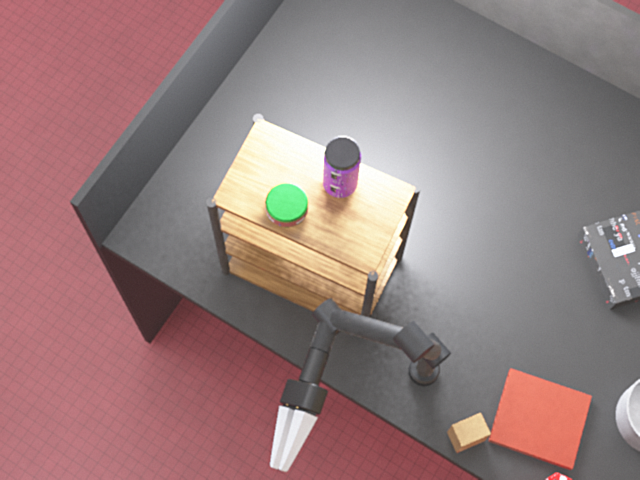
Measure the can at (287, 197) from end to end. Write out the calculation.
Actual size ≈ 9.0 cm
Opposite edges: (287, 182), (287, 226)
Size in pixels = 226 − 182 = 44 px
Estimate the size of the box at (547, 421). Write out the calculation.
Actual size ≈ 18.9 cm
Opposite edges: (499, 405), (581, 433)
Size in pixels = √((581 − 499)² + (433 − 405)²) = 87 px
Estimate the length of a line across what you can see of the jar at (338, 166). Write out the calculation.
Actual size ≈ 6.8 cm
Opposite edges: (323, 166), (359, 167)
Size in pixels = √((359 − 323)² + (167 − 166)²) = 36 px
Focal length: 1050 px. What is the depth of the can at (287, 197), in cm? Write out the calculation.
Depth = focal length × actual size ÷ size in pixels = 1050 × 9.0 ÷ 44 = 214.8 cm
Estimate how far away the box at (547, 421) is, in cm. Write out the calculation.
Depth = focal length × actual size ÷ size in pixels = 1050 × 18.9 ÷ 87 = 228.1 cm
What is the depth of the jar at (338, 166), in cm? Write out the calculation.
Depth = focal length × actual size ÷ size in pixels = 1050 × 6.8 ÷ 36 = 198.3 cm
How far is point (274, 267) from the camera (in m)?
2.333
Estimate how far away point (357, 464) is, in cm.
321.3
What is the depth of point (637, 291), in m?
2.429
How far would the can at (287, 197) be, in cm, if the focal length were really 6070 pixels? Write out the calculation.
Depth = focal length × actual size ÷ size in pixels = 6070 × 9.0 ÷ 44 = 1241.6 cm
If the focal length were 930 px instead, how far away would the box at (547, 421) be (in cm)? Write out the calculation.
Depth = focal length × actual size ÷ size in pixels = 930 × 18.9 ÷ 87 = 202.0 cm
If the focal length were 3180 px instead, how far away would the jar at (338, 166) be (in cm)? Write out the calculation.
Depth = focal length × actual size ÷ size in pixels = 3180 × 6.8 ÷ 36 = 600.7 cm
